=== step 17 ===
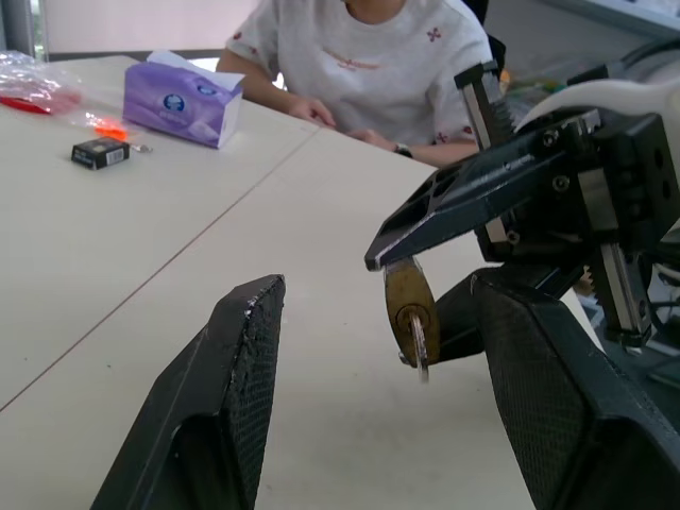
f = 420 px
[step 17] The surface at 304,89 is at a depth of ninety-one centimetres.
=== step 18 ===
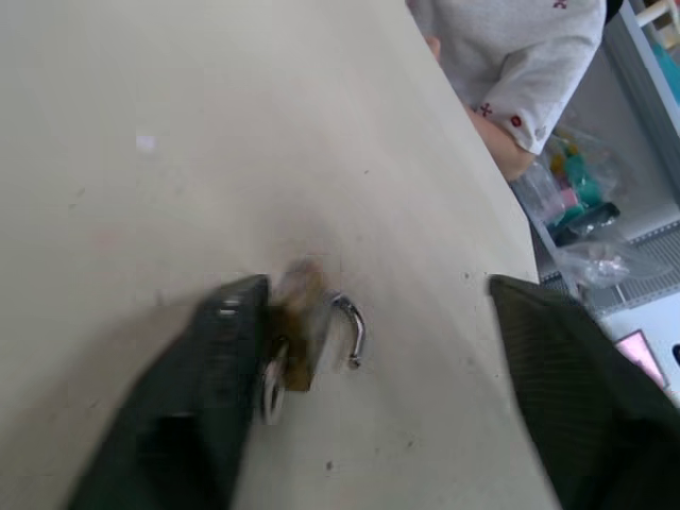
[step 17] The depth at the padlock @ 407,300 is ten centimetres.
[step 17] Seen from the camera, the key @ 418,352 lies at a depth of eleven centimetres.
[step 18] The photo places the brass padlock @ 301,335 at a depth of nine centimetres.
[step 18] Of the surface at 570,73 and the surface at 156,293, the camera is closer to the surface at 156,293.
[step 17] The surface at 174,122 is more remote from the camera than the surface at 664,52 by thirty-four centimetres.
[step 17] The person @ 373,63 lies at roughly eighty-five centimetres from the camera.
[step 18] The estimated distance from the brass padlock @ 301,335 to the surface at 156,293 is three centimetres.
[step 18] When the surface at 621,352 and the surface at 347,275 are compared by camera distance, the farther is the surface at 347,275.
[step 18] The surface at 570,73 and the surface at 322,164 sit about eighty centimetres from each other.
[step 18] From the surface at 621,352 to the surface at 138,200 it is ten centimetres.
